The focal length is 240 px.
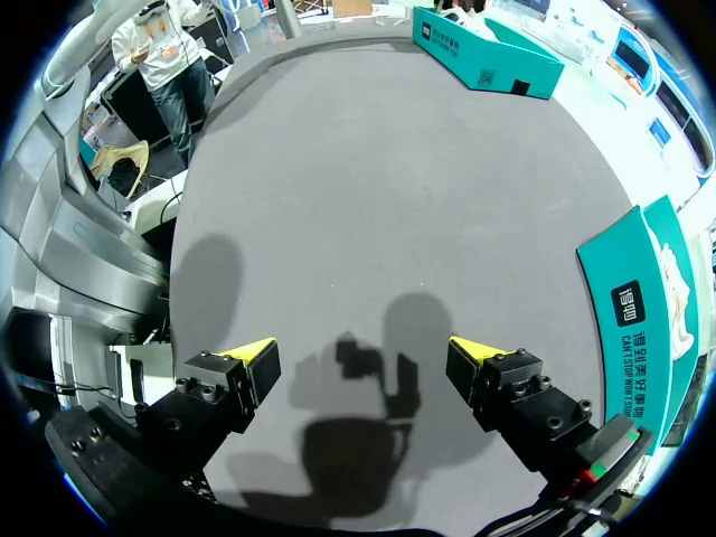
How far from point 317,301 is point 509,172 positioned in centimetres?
33.9

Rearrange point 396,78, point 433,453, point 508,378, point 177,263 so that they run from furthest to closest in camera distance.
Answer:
point 396,78, point 177,263, point 433,453, point 508,378

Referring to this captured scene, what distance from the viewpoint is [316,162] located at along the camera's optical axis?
0.329 metres

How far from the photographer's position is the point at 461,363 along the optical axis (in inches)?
3.70

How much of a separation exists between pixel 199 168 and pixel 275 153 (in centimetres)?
17.2

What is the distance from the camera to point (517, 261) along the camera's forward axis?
0.257 m

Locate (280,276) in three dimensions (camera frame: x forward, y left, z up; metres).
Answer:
(0.270, 0.098, -0.023)

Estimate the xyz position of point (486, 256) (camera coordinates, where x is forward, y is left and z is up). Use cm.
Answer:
(26.2, -15.0, 0.1)

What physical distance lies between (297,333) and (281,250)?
0.104 m

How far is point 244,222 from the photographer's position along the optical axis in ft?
0.987

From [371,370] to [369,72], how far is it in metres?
0.585

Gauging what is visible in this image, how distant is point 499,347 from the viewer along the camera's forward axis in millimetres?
224

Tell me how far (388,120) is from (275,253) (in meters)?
0.284

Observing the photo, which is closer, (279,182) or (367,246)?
(367,246)

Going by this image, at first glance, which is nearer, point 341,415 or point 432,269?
point 341,415

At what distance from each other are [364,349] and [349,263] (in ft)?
0.320

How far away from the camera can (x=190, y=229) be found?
1.001 feet

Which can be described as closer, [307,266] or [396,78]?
[307,266]

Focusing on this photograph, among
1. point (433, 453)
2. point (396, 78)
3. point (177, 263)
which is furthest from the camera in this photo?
point (396, 78)

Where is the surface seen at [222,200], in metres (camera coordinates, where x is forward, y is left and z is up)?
(0.319, 0.221, 0.089)

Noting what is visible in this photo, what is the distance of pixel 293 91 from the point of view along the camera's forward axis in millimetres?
417

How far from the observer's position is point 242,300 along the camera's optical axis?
0.262 meters

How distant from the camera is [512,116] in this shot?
14.09 inches
